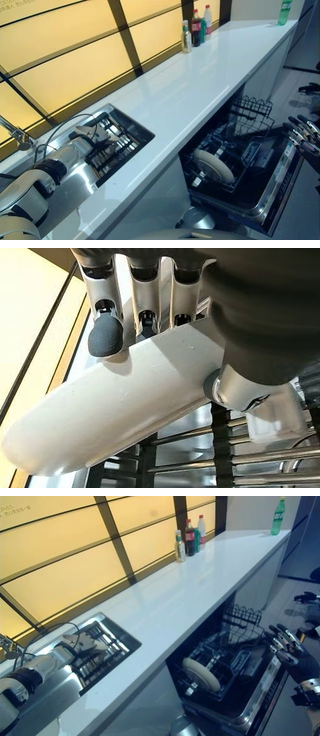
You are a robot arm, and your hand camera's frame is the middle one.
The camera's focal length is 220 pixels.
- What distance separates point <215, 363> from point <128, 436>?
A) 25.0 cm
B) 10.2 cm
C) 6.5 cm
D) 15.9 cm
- C)
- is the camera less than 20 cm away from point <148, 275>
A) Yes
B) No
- A)
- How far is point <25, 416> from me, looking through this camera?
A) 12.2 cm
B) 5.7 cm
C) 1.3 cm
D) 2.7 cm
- A)
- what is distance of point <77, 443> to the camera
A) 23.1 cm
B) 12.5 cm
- B)
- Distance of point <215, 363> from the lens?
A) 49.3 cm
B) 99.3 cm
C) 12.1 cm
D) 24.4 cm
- C)
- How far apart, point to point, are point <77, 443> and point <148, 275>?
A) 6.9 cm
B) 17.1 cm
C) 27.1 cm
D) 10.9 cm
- D)
